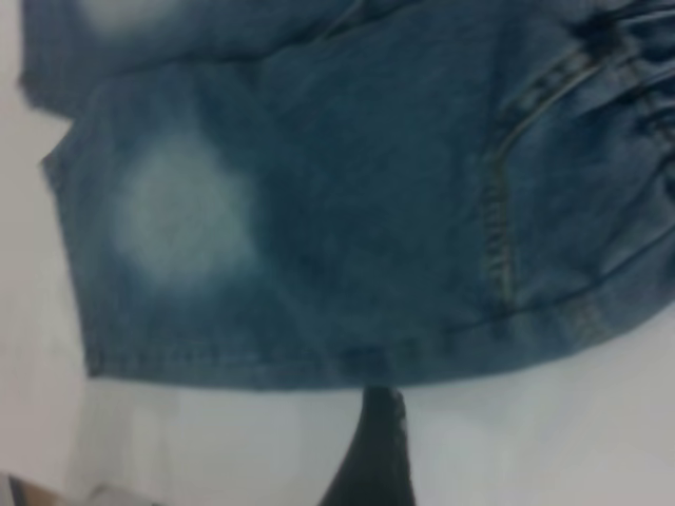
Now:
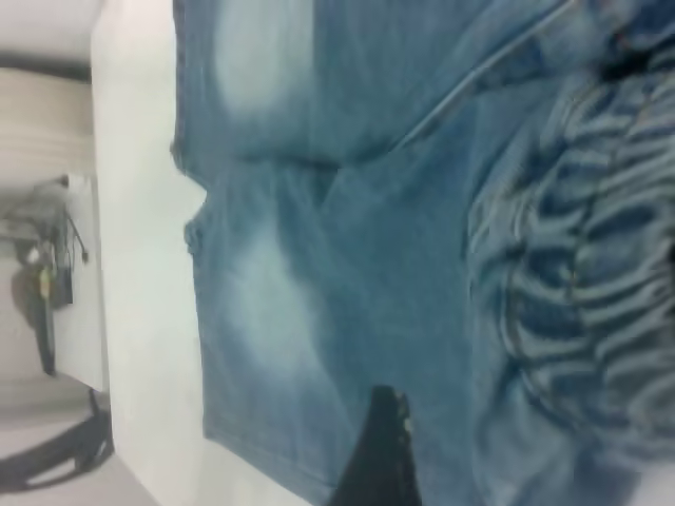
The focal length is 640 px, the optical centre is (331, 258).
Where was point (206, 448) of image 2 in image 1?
[90, 390]
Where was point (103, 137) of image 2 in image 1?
out of view
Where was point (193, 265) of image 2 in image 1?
[56, 201]
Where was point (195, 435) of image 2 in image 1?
[74, 382]
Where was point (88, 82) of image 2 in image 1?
out of view
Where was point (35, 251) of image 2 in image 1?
out of view
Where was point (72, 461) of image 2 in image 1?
out of view
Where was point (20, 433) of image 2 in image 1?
out of view
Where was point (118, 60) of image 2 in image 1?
out of view
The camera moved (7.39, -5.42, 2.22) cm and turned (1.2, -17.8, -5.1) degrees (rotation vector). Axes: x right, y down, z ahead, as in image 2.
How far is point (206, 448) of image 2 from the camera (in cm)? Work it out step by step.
Same point in image 1: (90, 390)
Lens distortion: small
Without the rotation = (90, 390) rotated by (-1.2, 17.8, 5.1) degrees = (288, 383)
Disparity in x = 288 - 206 = 82 px
Pixels from centre = 288 - 331 = -43 px
Depth = (focal length * move right - pixels from centre * move ahead) / disparity = (640 * 7.39 - (-43) * 2.22) / 82 = (4729.6 - (-95.46)) / 82 = 4825.06 / 82 = 58.8 cm
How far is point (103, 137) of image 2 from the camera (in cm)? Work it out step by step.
Same point in image 1: out of view, so can't triangulate
Depth ~ 91.3 cm
